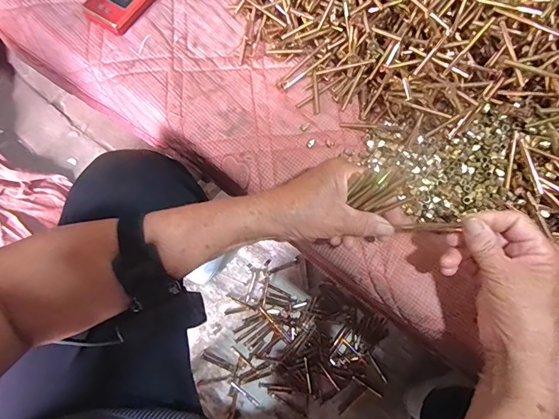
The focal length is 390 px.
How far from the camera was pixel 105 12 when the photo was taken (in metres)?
0.447

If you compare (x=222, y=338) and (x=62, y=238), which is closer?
(x=62, y=238)

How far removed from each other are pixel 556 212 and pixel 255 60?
371 millimetres

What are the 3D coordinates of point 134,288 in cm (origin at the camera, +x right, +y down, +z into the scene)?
(-12.1, 6.5, 33.1)

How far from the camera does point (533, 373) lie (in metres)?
0.294

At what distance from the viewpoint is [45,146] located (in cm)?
92.3

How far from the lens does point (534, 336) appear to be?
29.6 cm

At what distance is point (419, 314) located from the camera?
0.391 m

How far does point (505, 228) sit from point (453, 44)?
19.5 centimetres

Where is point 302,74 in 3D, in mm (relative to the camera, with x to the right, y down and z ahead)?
(28, -160, 445)

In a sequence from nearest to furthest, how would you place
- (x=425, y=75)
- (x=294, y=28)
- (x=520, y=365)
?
1. (x=520, y=365)
2. (x=425, y=75)
3. (x=294, y=28)

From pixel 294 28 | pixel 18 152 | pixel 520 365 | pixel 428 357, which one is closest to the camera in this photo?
pixel 520 365

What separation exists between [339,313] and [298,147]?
0.510 m

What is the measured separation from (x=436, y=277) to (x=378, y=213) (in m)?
0.099

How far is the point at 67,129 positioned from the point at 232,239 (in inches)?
30.78

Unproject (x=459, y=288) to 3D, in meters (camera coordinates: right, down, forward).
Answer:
(0.181, 0.078, 0.387)

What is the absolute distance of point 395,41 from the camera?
0.399 meters

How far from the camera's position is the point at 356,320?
0.832 meters

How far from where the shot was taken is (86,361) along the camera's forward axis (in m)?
0.383

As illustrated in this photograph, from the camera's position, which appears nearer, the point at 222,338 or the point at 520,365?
the point at 520,365

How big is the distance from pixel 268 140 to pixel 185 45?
0.159m

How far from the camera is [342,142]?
430 millimetres

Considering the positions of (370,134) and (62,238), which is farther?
(370,134)
